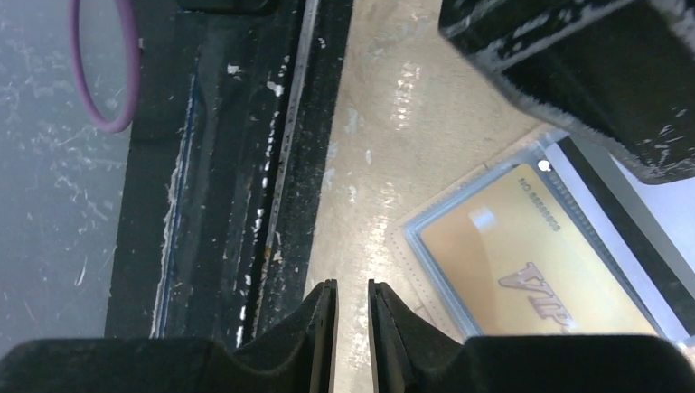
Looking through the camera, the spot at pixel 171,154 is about 248 mm away.
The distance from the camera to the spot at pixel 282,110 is 222 mm.
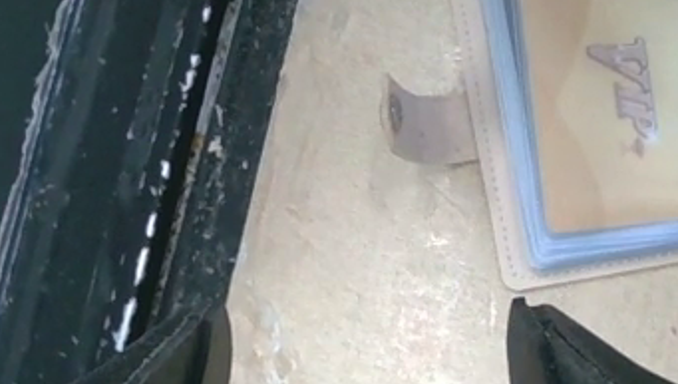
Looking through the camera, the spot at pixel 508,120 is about 248 mm away.
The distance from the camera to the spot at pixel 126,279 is 315 mm.
